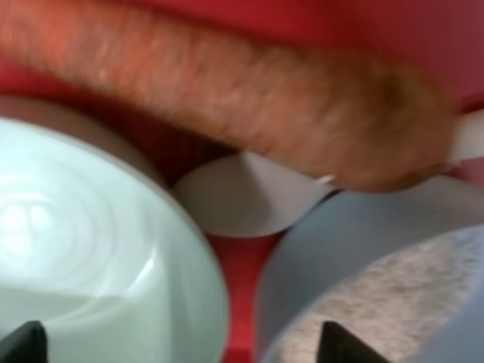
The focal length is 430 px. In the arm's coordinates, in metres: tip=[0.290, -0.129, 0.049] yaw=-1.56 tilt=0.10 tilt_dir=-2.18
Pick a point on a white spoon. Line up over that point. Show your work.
White spoon: at (245, 197)
Where the gripper would land: (170, 221)
Gap right in the picture ~ 0.024 m
Gap up in the picture ~ 0.007 m
Picture right, in the arm's axes = (cos(yaw), sin(yaw)) = (cos(-1.56), sin(-1.56)) = (0.011, -1.000)
Picture up, in the arm's axes = (-sin(yaw), cos(yaw)) = (1.000, 0.011)
Move = gap right * picture right + gap up * picture up = 0.024 * (0.011, -1.000) + 0.007 * (1.000, 0.011) = (0.007, -0.024) m
New position = tip + move = (0.290, -0.129) + (0.007, -0.024) = (0.297, -0.153) m
Length of the move = sqrt(0.007**2 + (-0.024)**2) = 0.025 m
Lined up to begin with (within 0.02 m)? 0.025 >= 0.02, so no
